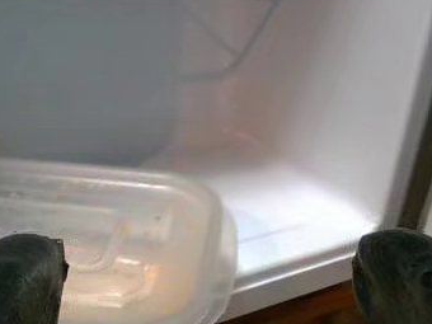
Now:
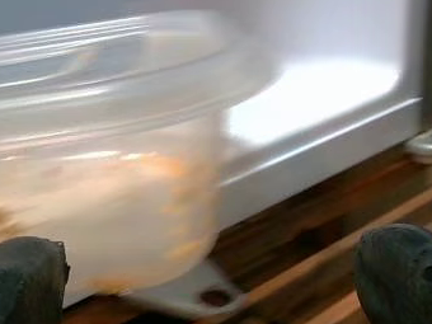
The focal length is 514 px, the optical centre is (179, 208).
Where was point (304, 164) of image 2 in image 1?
[277, 288]
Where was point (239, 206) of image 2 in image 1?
[218, 314]
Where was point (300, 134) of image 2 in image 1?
[280, 265]
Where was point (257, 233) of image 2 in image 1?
out of view
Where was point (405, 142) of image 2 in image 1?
hidden
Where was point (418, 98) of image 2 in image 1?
hidden
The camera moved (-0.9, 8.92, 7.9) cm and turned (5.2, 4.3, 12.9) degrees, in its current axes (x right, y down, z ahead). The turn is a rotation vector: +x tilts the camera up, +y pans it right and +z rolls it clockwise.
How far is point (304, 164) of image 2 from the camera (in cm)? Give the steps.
Same point in image 1: (277, 288)
Lens distortion: small
With the camera's turn undone = (277, 288) rotated by (-5.2, -4.3, -12.9) degrees = (260, 315)
Parallax in y = 315 - 164 = 151 px
Pixels from centre = 315 - 208 = 107 px
Depth = (focal length * move down - pixels from centre * move ahead) / parallax = (514 * 8.92 - 107 * 7.9) / 151 = (4584.88 - 845.3) / 151 = 3739.58 / 151 = 24.8 cm
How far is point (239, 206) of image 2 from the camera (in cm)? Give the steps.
Same point in image 1: (218, 314)
Lens distortion: small
With the camera's turn undone = (218, 314) rotated by (-5.2, -4.3, -12.9) degrees = (208, 355)
Parallax in y = 355 - 206 = 149 px
Pixels from centre = 355 - 208 = 147 px
Depth = (focal length * move down - pixels from centre * move ahead) / parallax = (514 * 8.92 - 147 * 7.9) / 149 = (4584.88 - 1161.3) / 149 = 3423.58 / 149 = 23.0 cm
